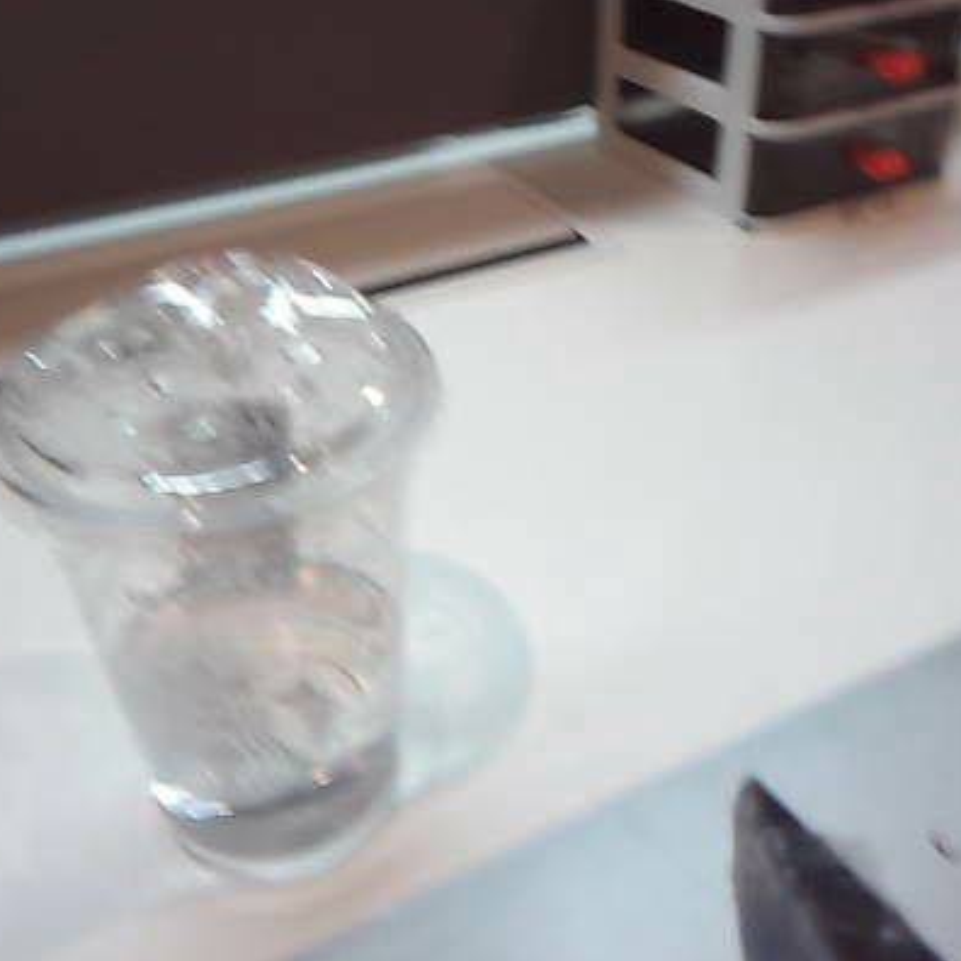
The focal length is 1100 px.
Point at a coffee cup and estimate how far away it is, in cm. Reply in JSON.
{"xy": [224, 578], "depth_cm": 20.9}
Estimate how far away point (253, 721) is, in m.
0.234
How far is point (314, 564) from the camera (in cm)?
21.4
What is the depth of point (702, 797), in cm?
25.7
